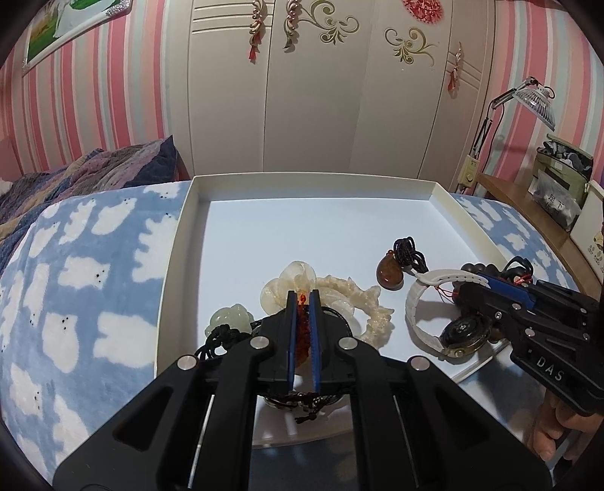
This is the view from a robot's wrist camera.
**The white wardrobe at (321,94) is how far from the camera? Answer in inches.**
It's 31.9 inches away.

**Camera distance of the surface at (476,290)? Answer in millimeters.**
Maybe 132 millimeters.

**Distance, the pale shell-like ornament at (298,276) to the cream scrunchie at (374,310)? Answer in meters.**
Somewhere around 0.057 meters.

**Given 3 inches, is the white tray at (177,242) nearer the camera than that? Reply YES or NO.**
NO.

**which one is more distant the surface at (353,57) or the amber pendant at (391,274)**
The more distant is the surface at (353,57).

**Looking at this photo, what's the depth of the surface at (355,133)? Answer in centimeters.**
About 94.7 centimeters from the camera.

